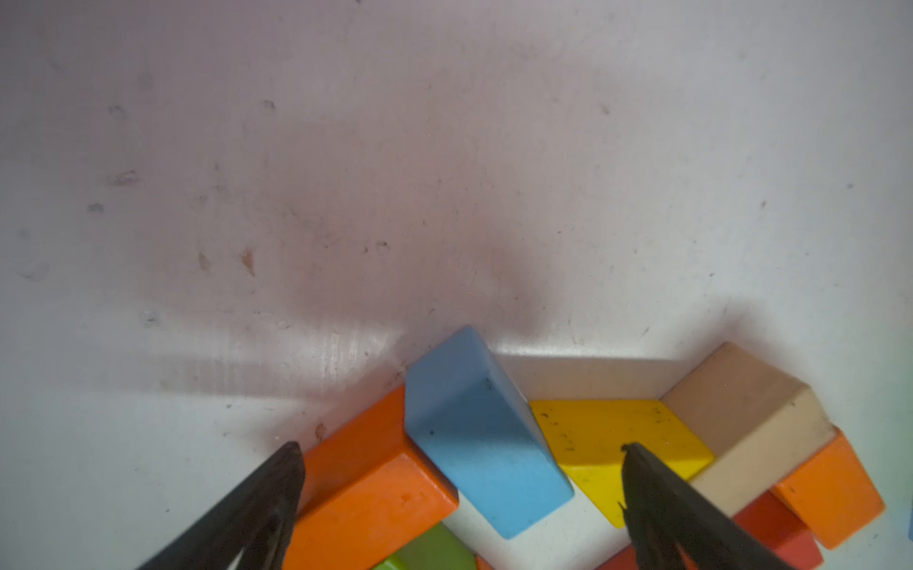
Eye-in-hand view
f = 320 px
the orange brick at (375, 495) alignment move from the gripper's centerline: Left by 0.9 inches and down by 0.2 inches
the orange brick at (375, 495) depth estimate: 3.7 inches
